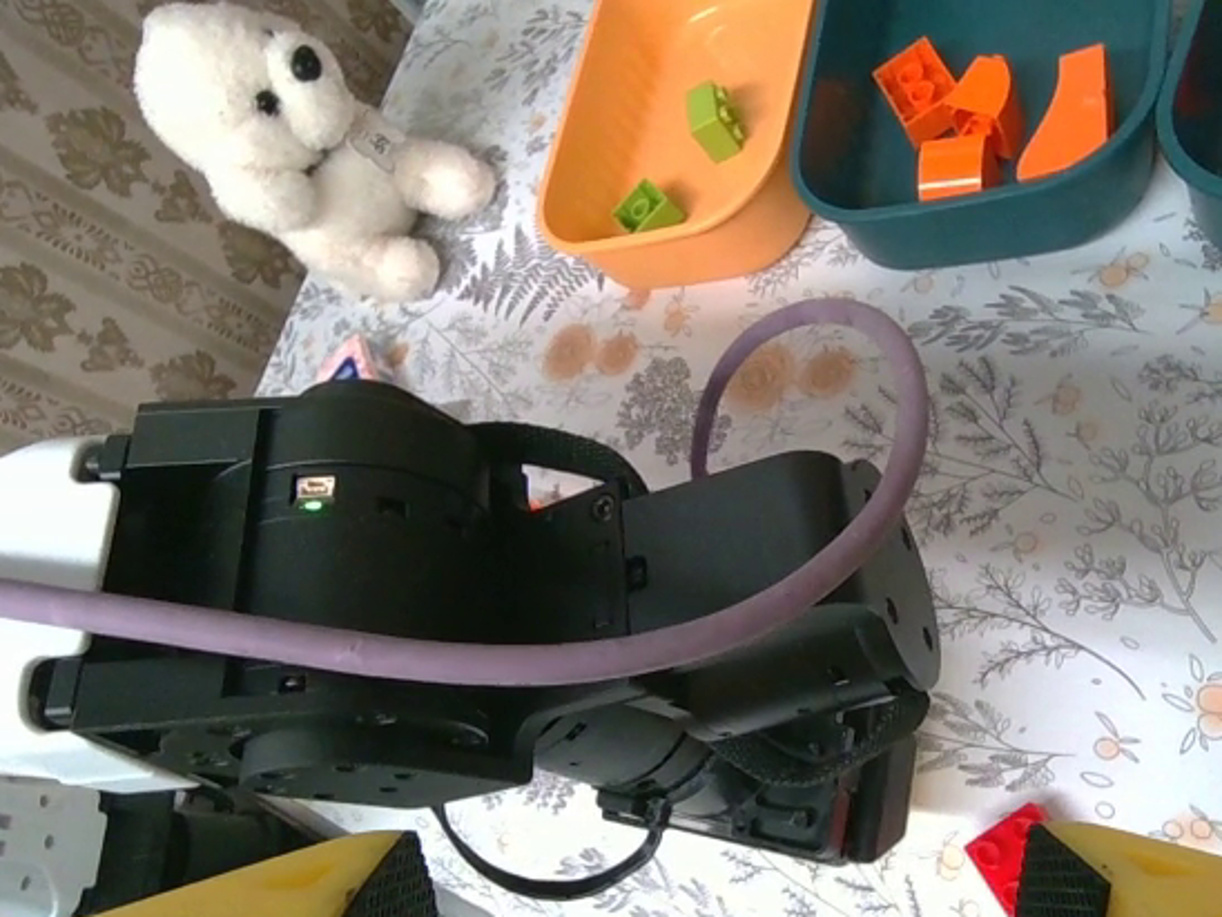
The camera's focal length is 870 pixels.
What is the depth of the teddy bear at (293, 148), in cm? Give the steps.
Real span ~ 11.4 cm
Endpoints: (239, 222), (343, 80)
Span in pixels = sqrt((343 - 239)**2 + (222 - 80)**2) = 176 px
Distance from the camera = focal length * real span / span in pixels = 870 * 11.4 / 176 = 56.4 cm
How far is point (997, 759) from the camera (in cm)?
34.8
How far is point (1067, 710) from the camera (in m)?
0.341
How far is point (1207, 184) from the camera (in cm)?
31.6
